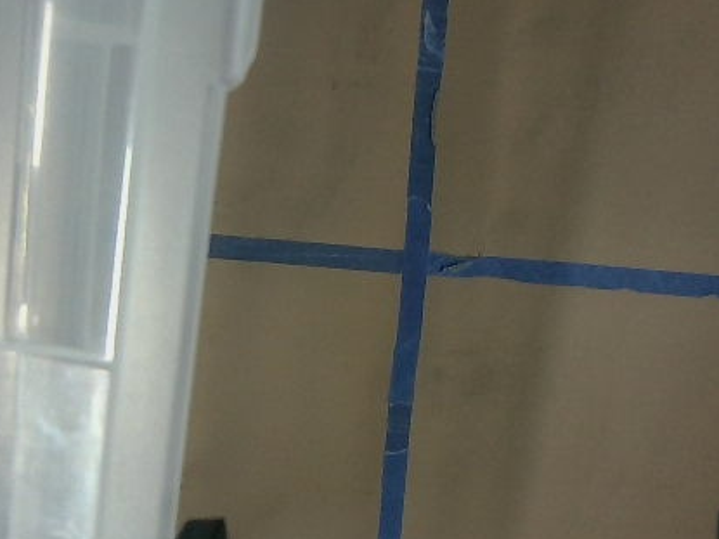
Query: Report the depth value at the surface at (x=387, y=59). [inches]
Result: 12.0 inches
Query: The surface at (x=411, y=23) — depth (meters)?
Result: 0.301 meters
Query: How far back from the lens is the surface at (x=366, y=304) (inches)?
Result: 13.0 inches
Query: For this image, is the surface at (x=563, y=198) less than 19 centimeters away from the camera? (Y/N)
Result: N
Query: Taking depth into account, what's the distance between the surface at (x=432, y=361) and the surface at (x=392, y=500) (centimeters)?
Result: 6.6 centimeters
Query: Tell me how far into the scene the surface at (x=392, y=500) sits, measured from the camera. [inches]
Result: 13.9 inches
